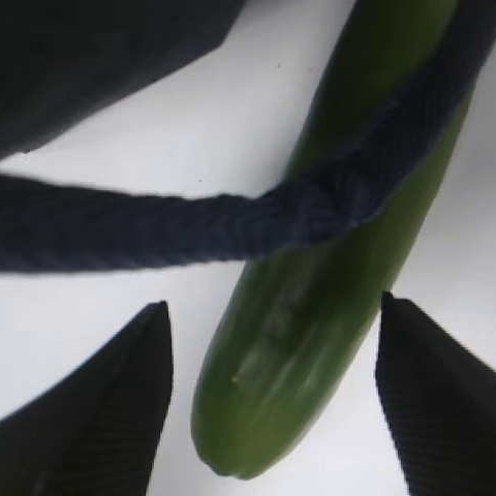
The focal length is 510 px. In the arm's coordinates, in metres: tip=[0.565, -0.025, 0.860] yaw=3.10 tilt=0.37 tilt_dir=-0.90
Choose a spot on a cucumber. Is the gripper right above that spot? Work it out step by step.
Cucumber: pixel (346, 280)
Where the gripper would land: (292, 310)
Offset right in the picture ≈ 0.015 m
Offset up in the picture ≈ 0.009 m
Picture right, in the arm's axes = (cos(yaw), sin(yaw)) = (cos(3.10), sin(3.10)) = (-0.999, 0.042)
Picture up, in the arm's axes = (-sin(yaw), cos(yaw)) = (-0.042, -0.999)
Move = offset right × picture right + offset up × picture up = 0.015 × (-0.999, 0.042) + 0.009 × (-0.042, -0.999) = (-0.015, -0.008) m
Target = tip + move = (0.565, -0.025) + (-0.015, -0.008) = (0.550, -0.033) m
Length of the move = √((-0.015)² + (-0.008)²) = 0.017 m
Lined up (within 0.02 m)? 0.017 < 0.02, so yes
